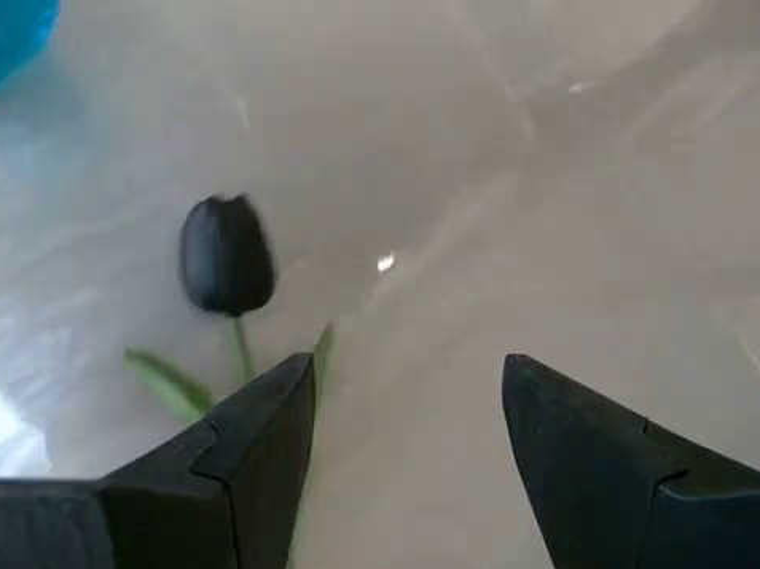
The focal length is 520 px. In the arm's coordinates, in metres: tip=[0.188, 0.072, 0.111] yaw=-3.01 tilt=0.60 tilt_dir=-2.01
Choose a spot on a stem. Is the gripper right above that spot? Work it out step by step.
Stem: at (246, 364)
Where the gripper would land: (296, 374)
Offset right in the image ≈ -0.023 m
Offset up in the image ≈ 0.005 m
Image right, in the arm's axes = (cos(yaw), sin(yaw)) = (cos(-3.01), sin(-3.01)) = (-0.991, -0.131)
Image up, in the arm's axes = (-sin(yaw), cos(yaw)) = (0.131, -0.991)
Move = offset right · image right + offset up · image up = -0.023 · (-0.991, -0.131) + 0.005 · (0.131, -0.991) = (0.023, -0.002) m
New position = tip + move = (0.188, 0.072) + (0.023, -0.002) = (0.211, 0.070) m
Length of the move = √(0.023² + (-0.002)²) = 0.023 m
Lined up (within 0.02 m)? 0.023 ≥ 0.02, so no
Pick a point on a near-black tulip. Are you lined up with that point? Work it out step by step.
Near-black tulip: at (228, 273)
Where the gripper would land: (296, 374)
Offset right in the image ≈ -0.032 m
Offset up in the image ≈ 0.038 m
Image right, in the arm's axes = (cos(yaw), sin(yaw)) = (cos(-3.01), sin(-3.01)) = (-0.991, -0.131)
Image up, in the arm's axes = (-sin(yaw), cos(yaw)) = (0.131, -0.991)
Move = offset right · image right + offset up · image up = -0.032 · (-0.991, -0.131) + 0.038 · (0.131, -0.991) = (0.037, -0.033) m
New position = tip + move = (0.188, 0.072) + (0.037, -0.033) = (0.225, 0.039) m
Length of the move = √(0.037² + (-0.033)²) = 0.050 m
Lined up (within 0.02 m)? 0.050 ≥ 0.02, so no
